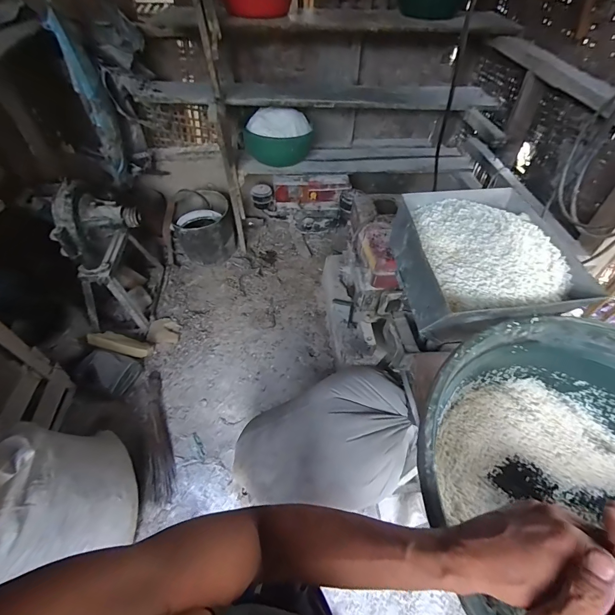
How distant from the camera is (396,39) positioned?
1.74 metres

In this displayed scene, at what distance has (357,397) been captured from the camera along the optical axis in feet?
3.20

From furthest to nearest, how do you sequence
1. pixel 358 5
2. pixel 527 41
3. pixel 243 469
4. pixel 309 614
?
pixel 358 5 > pixel 527 41 > pixel 243 469 > pixel 309 614

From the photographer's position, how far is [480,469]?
51.6 centimetres

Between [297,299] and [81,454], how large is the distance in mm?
1227

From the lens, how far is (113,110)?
5.297ft

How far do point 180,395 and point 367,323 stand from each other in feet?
3.18

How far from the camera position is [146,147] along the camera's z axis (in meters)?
2.00

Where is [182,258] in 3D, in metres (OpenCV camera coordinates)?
(-0.809, -0.315, 2.102)

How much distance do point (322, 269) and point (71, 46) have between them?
155.8 cm

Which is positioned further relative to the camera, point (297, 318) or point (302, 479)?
point (297, 318)

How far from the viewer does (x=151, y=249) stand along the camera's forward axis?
2.18m

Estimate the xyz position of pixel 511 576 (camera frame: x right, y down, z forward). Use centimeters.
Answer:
(15.8, 20.9, 25.1)

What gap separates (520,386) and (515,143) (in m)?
1.41

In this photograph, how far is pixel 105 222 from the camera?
1.42 m

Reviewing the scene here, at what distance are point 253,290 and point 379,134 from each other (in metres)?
1.36

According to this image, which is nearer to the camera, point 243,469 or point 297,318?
point 243,469

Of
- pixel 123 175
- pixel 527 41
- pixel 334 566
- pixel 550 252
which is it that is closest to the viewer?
pixel 334 566

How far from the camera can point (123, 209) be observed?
1.50 m

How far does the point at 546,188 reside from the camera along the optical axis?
52.02 inches

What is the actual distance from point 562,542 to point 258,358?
1.49m

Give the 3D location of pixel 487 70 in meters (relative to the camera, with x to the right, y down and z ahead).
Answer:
(0.942, -1.246, 1.698)

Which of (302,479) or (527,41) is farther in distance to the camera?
(527,41)
